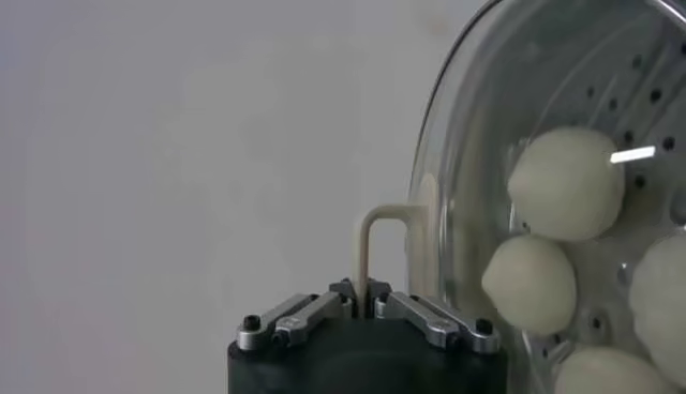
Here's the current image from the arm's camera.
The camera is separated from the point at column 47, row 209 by 0.51 metres.
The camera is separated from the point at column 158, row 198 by 0.51 metres.
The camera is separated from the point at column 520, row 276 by 0.23 metres.
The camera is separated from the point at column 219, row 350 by 0.50 metres.
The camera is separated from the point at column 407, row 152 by 0.51 metres.
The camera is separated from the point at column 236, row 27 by 0.51 metres.
